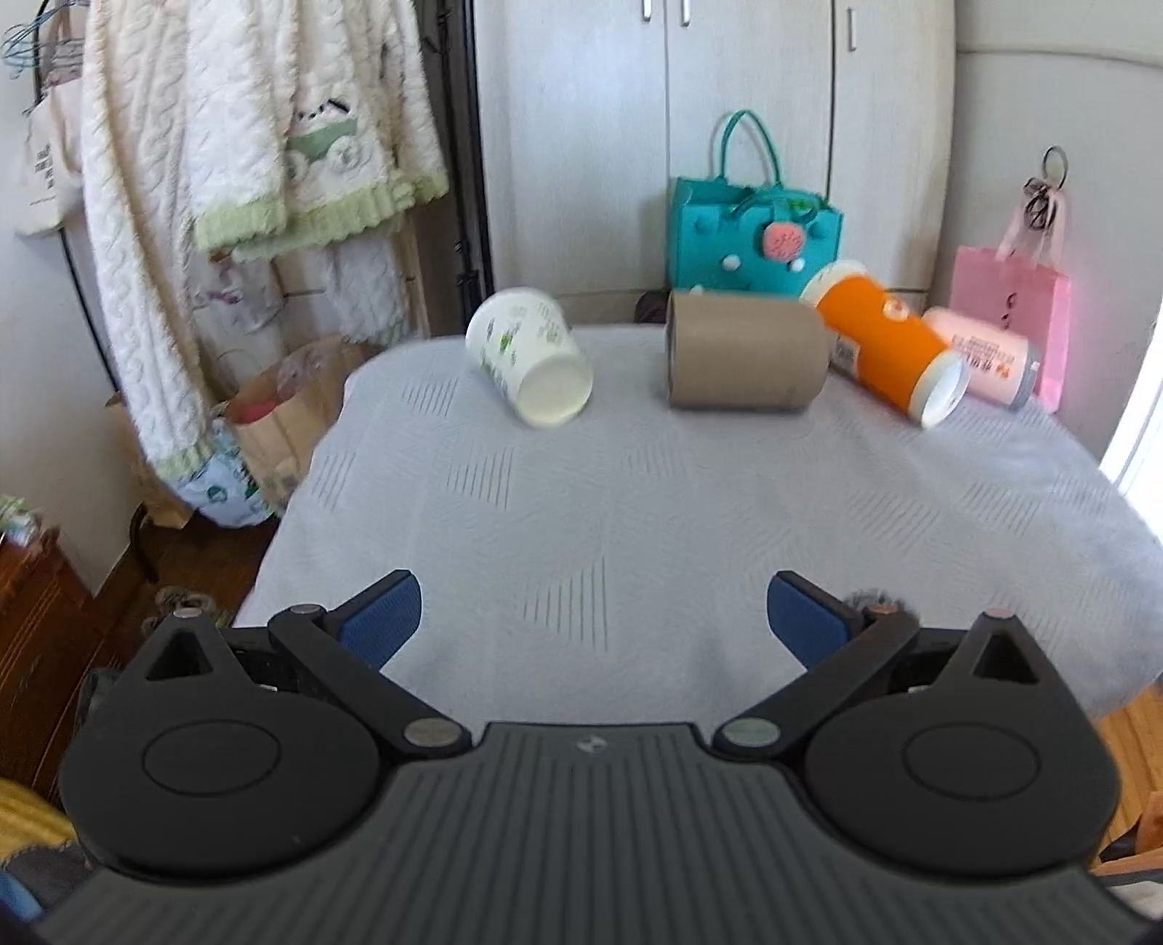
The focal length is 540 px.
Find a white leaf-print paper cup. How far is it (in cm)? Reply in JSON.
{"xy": [518, 339], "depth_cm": 33.7}
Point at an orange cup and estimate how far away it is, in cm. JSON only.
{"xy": [882, 346], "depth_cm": 34.9}
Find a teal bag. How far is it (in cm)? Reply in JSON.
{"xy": [769, 238], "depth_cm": 80.5}
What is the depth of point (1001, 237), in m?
0.84
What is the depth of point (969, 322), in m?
0.37
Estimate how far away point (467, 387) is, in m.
0.39
